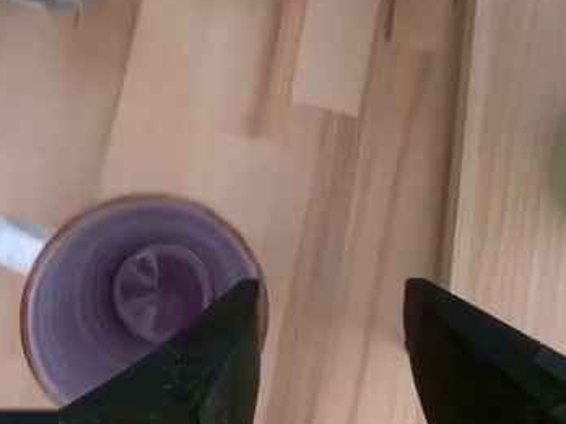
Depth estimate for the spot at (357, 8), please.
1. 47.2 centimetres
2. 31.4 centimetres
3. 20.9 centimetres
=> 2.
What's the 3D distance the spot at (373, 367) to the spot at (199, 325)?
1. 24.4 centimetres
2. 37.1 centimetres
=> 1.
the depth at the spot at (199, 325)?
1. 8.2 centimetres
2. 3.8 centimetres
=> 1.
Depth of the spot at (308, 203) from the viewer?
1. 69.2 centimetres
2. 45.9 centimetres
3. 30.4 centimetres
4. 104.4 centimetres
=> 3.
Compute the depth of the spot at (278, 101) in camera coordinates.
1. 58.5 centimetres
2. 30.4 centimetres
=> 2.
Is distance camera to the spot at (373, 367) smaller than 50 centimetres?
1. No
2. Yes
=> 2.
